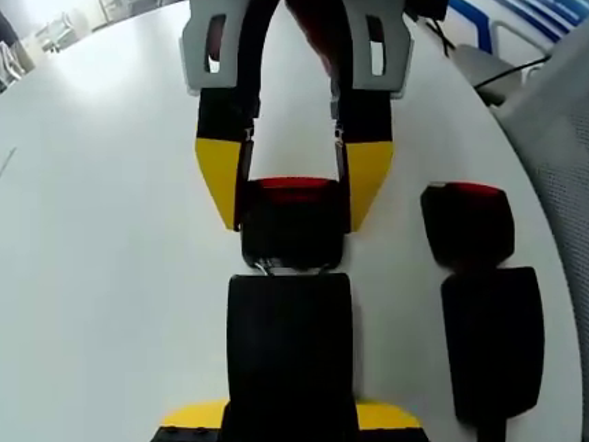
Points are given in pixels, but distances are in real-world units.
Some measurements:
The point at (133,372) and the point at (234,52) sit about one hundred sixty-eight millimetres from each other.
The z-distance from the camera to the point at (278,137) is two hundred eight millimetres.
The 3D distance between the point at (128,243) and the point at (278,137) comes to one hundred twenty-seven millimetres.
The scene depth at the point at (180,328) is one hundred forty-one millimetres.
The straight-line distance between the point at (180,328) and the point at (345,265) is ninety-seven millimetres.
Comparing how far the point at (128,243) and the point at (228,328) are from the camera, the nearer is the point at (228,328).
The point at (133,372) sits deeper in the scene than the point at (234,52), by twenty-one millimetres.
